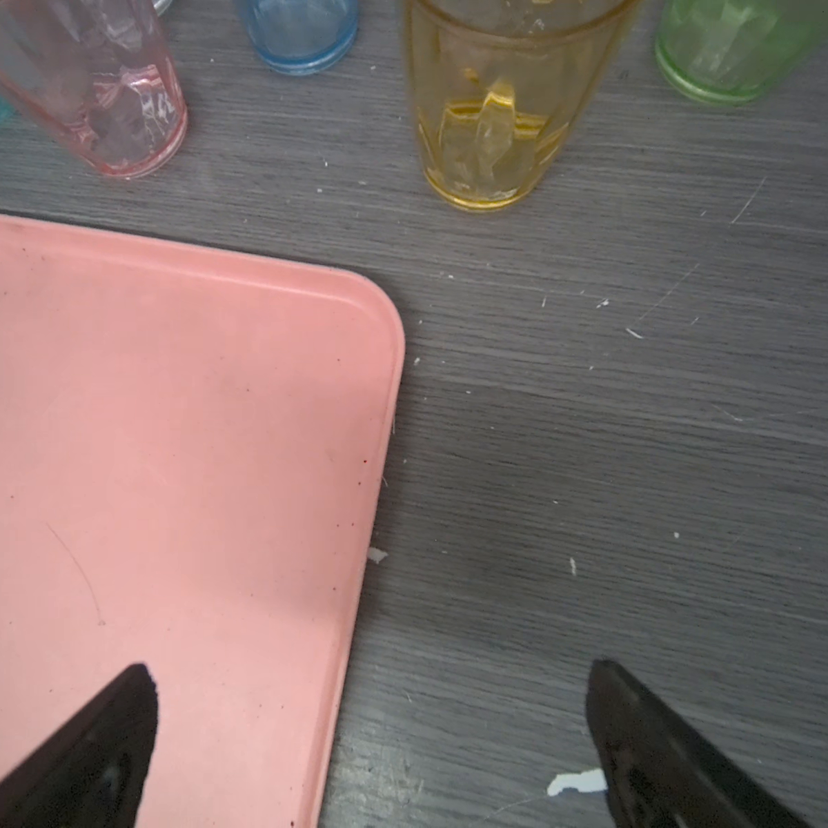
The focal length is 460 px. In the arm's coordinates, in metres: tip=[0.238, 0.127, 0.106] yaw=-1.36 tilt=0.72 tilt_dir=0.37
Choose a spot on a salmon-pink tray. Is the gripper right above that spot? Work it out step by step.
Salmon-pink tray: at (63, 450)
Going straight down, the gripper lands at: (403, 611)
Offset right in the picture ≈ -0.153 m
Offset up in the picture ≈ 0.064 m
Picture right, in the arm's axes = (cos(yaw), sin(yaw)) = (cos(-1.36), sin(-1.36)) = (0.209, -0.978)
Picture up, in the arm's axes = (-sin(yaw), cos(yaw)) = (0.978, 0.209)
Move = offset right × picture right + offset up × picture up = -0.153 × (0.209, -0.978) + 0.064 × (0.978, 0.209) = (0.031, 0.163) m
Target = tip + move = (0.238, 0.127) + (0.031, 0.163) = (0.269, 0.290) m
Distance to move = √(0.031² + 0.163²) = 0.166 m
Lined up (within 0.02 m)? 0.166 ≥ 0.02, so no
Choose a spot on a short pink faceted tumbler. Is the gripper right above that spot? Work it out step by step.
Short pink faceted tumbler: at (76, 58)
Going straight down, the gripper lands at: (403, 611)
Offset right in the picture ≈ -0.121 m
Offset up in the picture ≈ 0.200 m
Picture right, in the arm's axes = (cos(yaw), sin(yaw)) = (cos(-1.36), sin(-1.36)) = (0.209, -0.978)
Picture up, in the arm's axes = (-sin(yaw), cos(yaw)) = (0.978, 0.209)
Move = offset right × picture right + offset up × picture up = -0.121 × (0.209, -0.978) + 0.200 × (0.978, 0.209) = (0.170, 0.160) m
Target = tip + move = (0.238, 0.127) + (0.170, 0.160) = (0.408, 0.287) m
Distance to move = √(0.170² + 0.160²) = 0.233 m
Lined up (within 0.02 m)? 0.233 ≥ 0.02, so no
